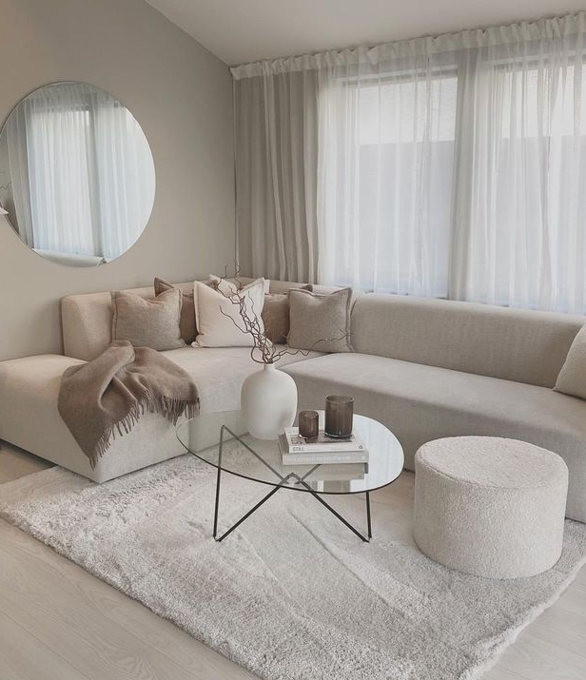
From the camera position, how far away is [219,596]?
2.39 metres

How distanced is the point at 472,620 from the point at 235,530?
3.26 feet

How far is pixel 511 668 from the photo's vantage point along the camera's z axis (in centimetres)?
205

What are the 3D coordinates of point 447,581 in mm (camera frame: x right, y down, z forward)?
(517, 809, 2462)

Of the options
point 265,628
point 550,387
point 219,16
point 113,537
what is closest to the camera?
point 265,628

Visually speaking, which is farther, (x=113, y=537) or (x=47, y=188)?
(x=47, y=188)

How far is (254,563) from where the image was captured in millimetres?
2593

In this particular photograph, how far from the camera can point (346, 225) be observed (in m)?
4.80

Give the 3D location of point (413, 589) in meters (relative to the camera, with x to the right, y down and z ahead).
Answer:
(0.40, 0.82, 2.42)

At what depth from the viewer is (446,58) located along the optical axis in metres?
4.19

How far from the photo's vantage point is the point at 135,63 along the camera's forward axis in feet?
14.9

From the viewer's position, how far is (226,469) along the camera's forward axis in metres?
2.63

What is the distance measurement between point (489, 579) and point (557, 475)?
0.43 m

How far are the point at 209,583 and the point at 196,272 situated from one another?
9.76 ft

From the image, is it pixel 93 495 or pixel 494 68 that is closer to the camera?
pixel 93 495

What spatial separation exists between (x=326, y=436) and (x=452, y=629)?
793 mm

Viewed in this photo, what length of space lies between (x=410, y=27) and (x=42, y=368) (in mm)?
2718

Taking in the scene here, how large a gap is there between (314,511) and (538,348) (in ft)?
4.74

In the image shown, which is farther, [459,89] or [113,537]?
[459,89]

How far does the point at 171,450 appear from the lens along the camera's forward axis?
3.59 meters

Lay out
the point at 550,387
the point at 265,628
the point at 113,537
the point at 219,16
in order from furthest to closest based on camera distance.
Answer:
the point at 219,16 > the point at 550,387 > the point at 113,537 > the point at 265,628

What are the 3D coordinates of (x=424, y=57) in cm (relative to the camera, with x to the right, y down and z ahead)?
(75, -161, 426)

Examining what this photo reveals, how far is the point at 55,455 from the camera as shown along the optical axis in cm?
347
